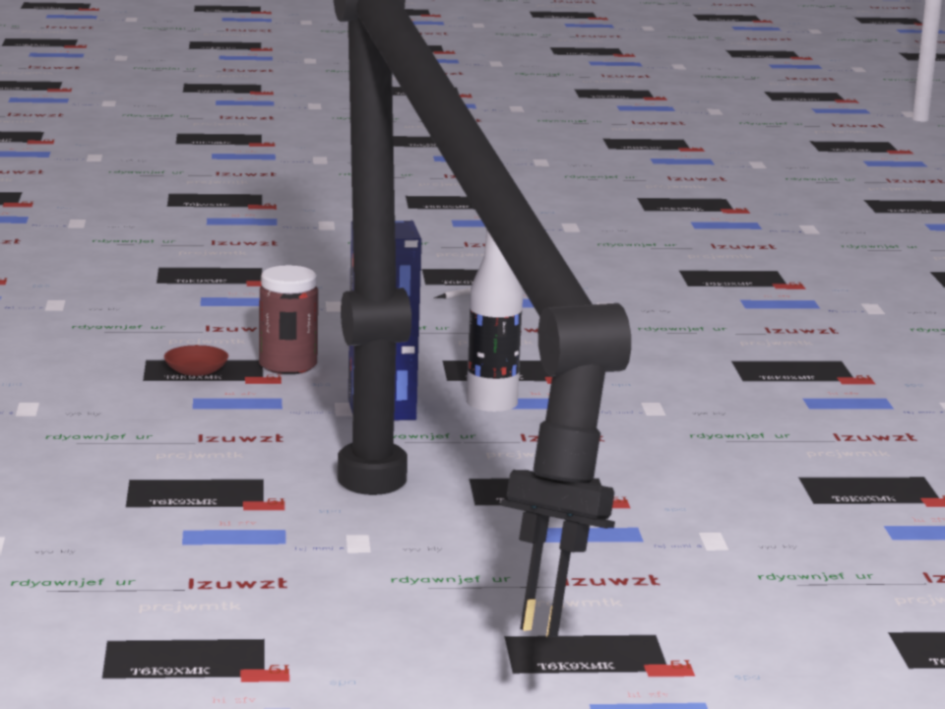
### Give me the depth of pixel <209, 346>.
around 261 cm

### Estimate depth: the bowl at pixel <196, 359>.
around 260 cm

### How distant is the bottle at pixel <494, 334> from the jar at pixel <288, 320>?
around 26 cm

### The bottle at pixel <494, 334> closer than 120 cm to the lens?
nope

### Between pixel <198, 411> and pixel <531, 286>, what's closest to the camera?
pixel <531, 286>

